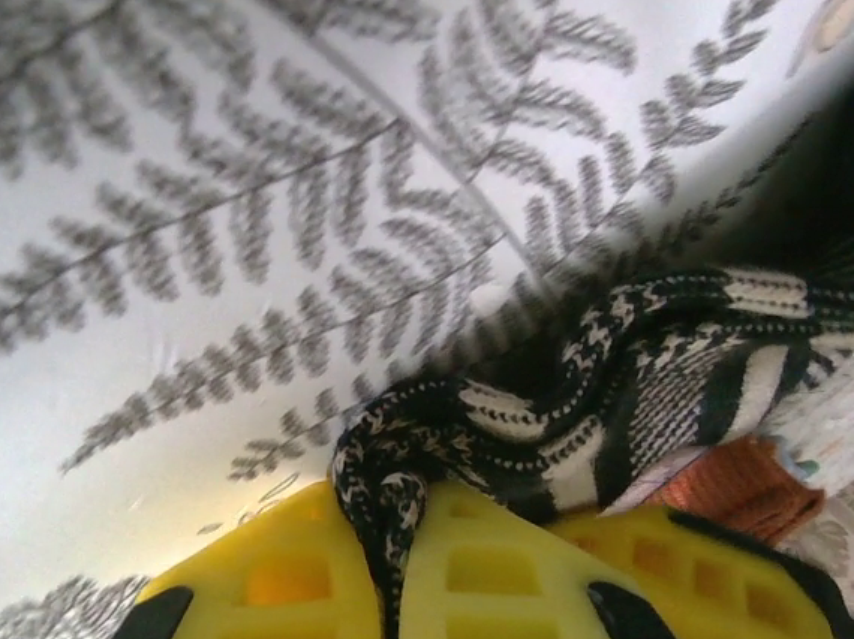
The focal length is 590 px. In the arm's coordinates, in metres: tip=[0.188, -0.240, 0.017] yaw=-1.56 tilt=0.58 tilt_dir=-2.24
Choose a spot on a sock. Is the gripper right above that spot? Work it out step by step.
Sock: at (397, 534)
Where the gripper would land: (369, 477)
Error right in the picture: about -0.004 m
Error up in the picture: about 0.017 m (as if seen from straight overhead; perspective puts the point's pixel below the landing spot)
Picture right, in the arm's axes = (cos(yaw), sin(yaw)) = (cos(-1.56), sin(-1.56)) = (0.011, -1.000)
Picture up, in the arm's axes = (-sin(yaw), cos(yaw)) = (1.000, 0.011)
Move = error right * picture right + error up * picture up = -0.004 * (0.011, -1.000) + 0.017 * (1.000, 0.011) = (0.017, 0.004) m
New position = tip + move = (0.188, -0.240) + (0.017, 0.004) = (0.205, -0.236) m
Distance to move = sqrt(0.017^2 + 0.004^2) = 0.017 m
Lined up (within 0.02 m)? 0.017 < 0.02, so yes
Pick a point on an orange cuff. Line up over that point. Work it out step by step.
Orange cuff: at (742, 490)
Where the gripper would land: (369, 477)
Error right in the picture: about 0.118 m
Error up in the picture: about -0.083 m
Picture right, in the arm's axes = (cos(yaw), sin(yaw)) = (cos(-1.56), sin(-1.56)) = (0.011, -1.000)
Picture up, in the arm's axes = (-sin(yaw), cos(yaw)) = (1.000, 0.011)
Move = error right * picture right + error up * picture up = 0.118 * (0.011, -1.000) + (-0.083) * (1.000, 0.011) = (-0.082, -0.119) m
New position = tip + move = (0.188, -0.240) + (-0.082, -0.119) = (0.106, -0.359) m
Distance to move = sqrt((-0.082)^2 + (-0.119)^2) = 0.145 m
Already lined up (within 0.02 m)? 0.145 >= 0.02, so no
